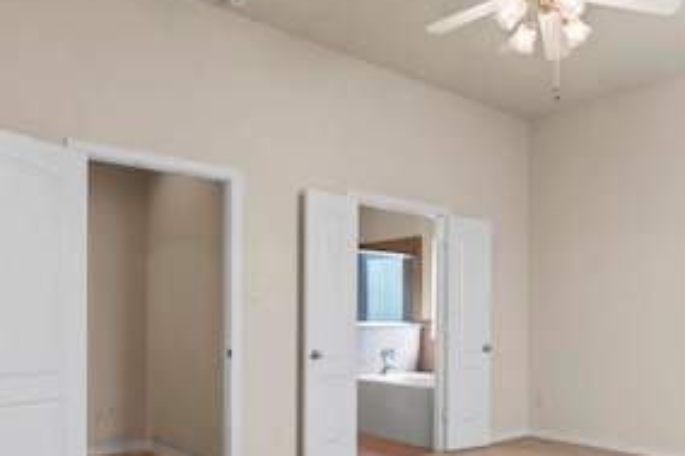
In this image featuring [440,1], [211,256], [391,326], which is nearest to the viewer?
[440,1]

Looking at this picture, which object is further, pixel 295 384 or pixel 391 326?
pixel 391 326

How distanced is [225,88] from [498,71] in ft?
6.82

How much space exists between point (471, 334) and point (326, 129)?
6.98 feet

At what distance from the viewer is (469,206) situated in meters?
6.00

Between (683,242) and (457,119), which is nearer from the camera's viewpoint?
(683,242)

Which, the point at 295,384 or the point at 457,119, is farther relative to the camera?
the point at 457,119

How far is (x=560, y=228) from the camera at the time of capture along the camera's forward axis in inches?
240

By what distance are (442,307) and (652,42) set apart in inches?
104

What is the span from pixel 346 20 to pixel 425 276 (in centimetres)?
393

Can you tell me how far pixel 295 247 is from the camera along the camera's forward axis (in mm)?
4895

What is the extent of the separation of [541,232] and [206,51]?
3329 mm

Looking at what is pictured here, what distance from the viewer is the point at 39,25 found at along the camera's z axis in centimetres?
419

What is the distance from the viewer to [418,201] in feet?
18.5

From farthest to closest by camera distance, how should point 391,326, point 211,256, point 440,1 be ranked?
1. point 391,326
2. point 211,256
3. point 440,1

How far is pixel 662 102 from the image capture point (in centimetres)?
529

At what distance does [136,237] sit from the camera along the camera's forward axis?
6528 mm

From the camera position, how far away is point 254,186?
4.80 meters

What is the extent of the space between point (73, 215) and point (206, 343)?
1.74 meters

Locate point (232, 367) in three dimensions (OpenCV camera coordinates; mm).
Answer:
(-669, 924, 4502)

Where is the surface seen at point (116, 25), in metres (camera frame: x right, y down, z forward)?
(-1.21, -1.12, 4.44)

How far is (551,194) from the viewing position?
6.23 meters

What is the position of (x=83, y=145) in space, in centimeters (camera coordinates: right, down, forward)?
(-134, -41, 419)
